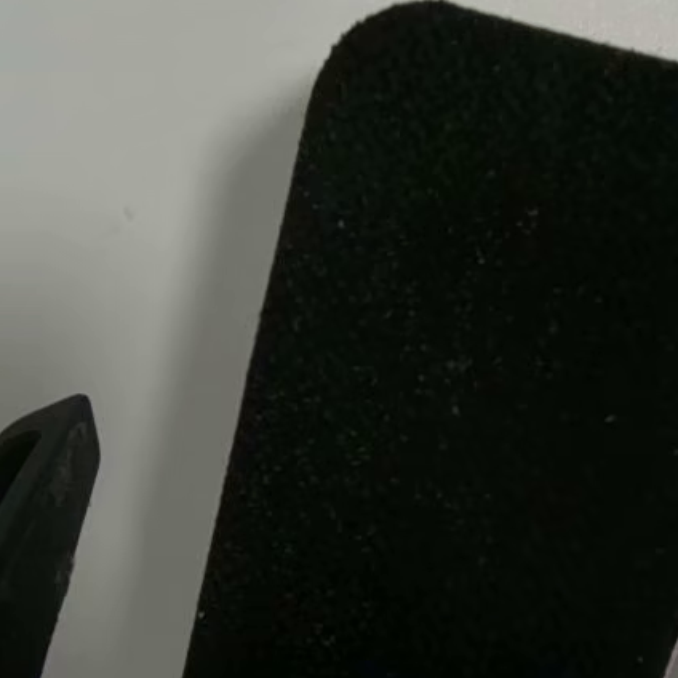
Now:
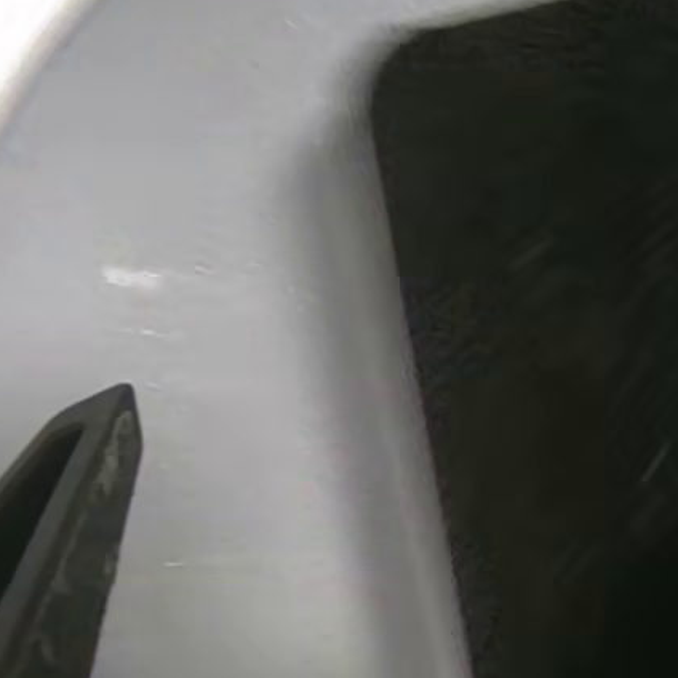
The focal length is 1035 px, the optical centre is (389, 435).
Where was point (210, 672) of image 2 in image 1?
out of view
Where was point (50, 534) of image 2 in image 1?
on the gripper
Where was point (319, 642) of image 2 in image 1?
out of view
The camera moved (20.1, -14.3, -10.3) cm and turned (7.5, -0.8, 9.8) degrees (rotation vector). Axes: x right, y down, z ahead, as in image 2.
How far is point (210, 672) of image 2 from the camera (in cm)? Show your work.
Match in image 1: out of view, so can't triangulate
Estimated depth ≈ 20.2 cm
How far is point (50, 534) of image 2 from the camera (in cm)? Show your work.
Match in image 1: it moves with the camera, so can't triangulate
Estimated depth ≈ 10.0 cm
